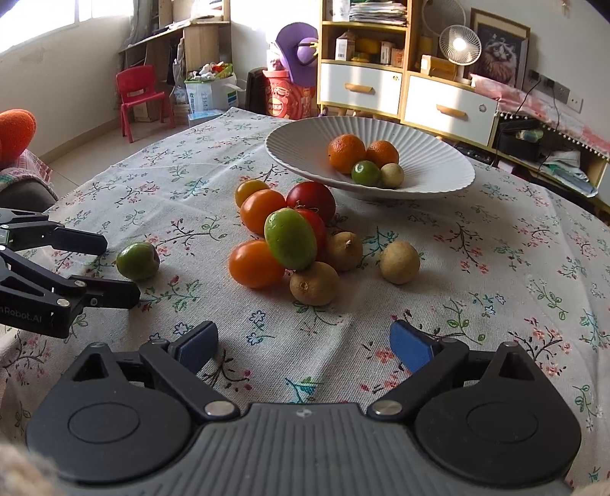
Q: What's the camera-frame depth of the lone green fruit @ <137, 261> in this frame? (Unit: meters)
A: 0.170
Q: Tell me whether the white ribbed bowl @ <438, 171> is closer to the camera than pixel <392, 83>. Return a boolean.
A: true
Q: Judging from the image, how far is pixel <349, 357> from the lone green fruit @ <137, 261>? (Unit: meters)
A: 0.149
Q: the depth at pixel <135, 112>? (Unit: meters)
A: 1.832
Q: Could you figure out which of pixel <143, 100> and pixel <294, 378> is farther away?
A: pixel <143, 100>
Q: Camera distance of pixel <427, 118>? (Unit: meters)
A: 0.948
